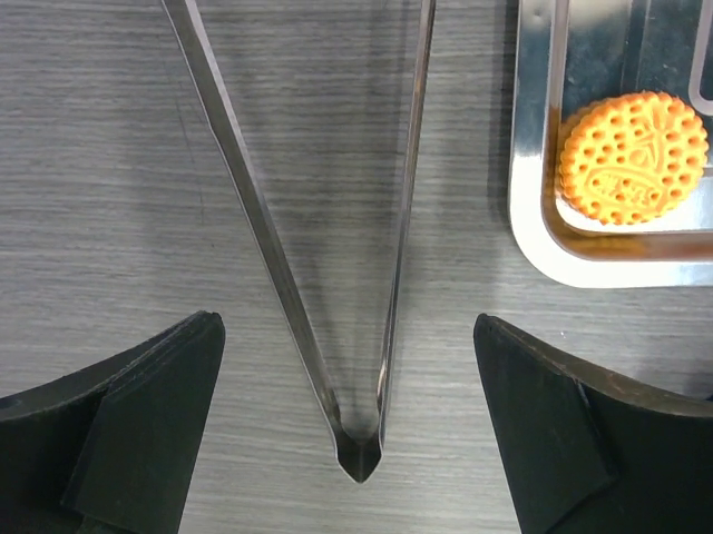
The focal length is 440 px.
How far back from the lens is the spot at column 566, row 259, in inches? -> 7 inches
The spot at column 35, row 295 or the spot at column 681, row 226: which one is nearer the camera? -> the spot at column 681, row 226
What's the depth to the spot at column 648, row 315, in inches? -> 7 inches
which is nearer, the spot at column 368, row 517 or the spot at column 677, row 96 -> the spot at column 677, row 96
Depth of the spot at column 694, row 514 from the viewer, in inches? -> 2 inches
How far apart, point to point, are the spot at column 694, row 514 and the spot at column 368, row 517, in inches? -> 8 inches
